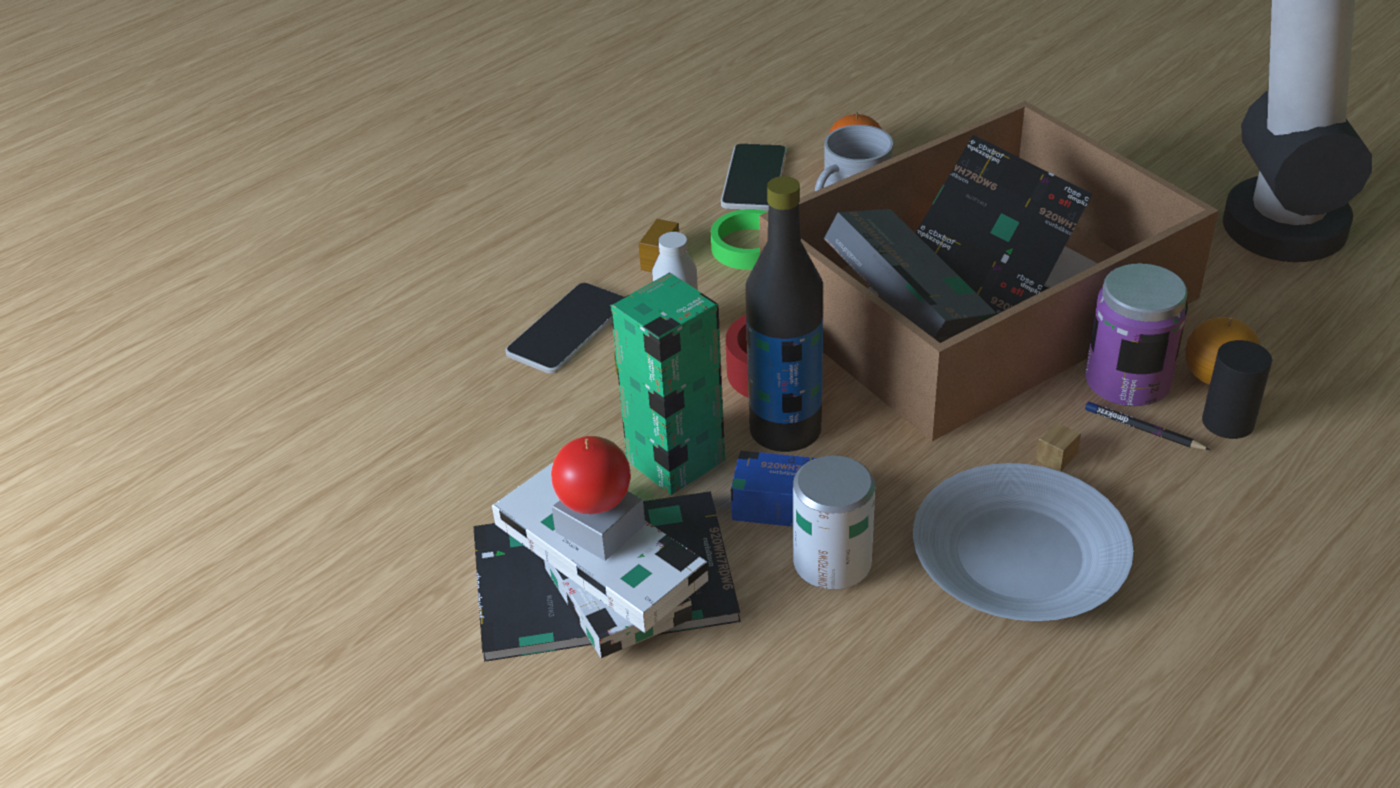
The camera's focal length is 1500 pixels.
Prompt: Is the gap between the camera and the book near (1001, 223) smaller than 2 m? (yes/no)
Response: Yes

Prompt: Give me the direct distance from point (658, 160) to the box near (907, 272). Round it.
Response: 0.5 m

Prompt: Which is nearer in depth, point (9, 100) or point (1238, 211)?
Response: Point (1238, 211)

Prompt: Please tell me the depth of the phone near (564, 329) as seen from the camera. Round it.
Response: 1.7 m

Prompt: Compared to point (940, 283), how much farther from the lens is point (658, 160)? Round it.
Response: 0.4 m

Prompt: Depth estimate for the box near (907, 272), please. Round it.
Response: 1.6 m

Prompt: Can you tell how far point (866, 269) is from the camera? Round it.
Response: 1.6 m

